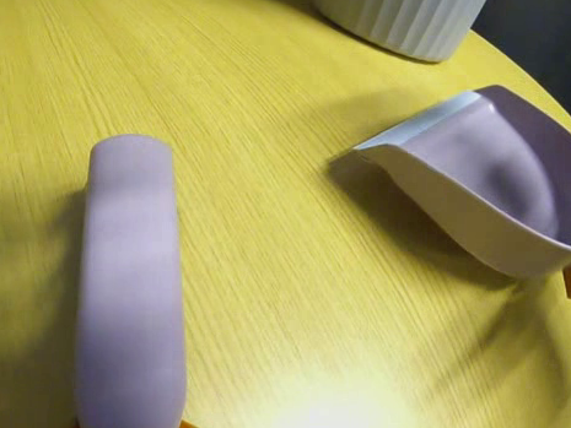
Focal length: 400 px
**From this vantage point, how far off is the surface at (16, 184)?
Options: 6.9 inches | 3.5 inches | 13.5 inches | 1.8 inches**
6.9 inches

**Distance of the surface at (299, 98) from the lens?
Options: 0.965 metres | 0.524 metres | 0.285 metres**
0.285 metres

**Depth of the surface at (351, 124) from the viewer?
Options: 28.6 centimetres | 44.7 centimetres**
28.6 centimetres

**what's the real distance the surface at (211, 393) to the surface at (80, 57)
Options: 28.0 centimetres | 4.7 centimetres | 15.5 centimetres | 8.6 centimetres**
28.0 centimetres

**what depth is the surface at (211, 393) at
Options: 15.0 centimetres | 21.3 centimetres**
15.0 centimetres

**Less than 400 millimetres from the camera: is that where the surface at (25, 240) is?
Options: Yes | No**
Yes

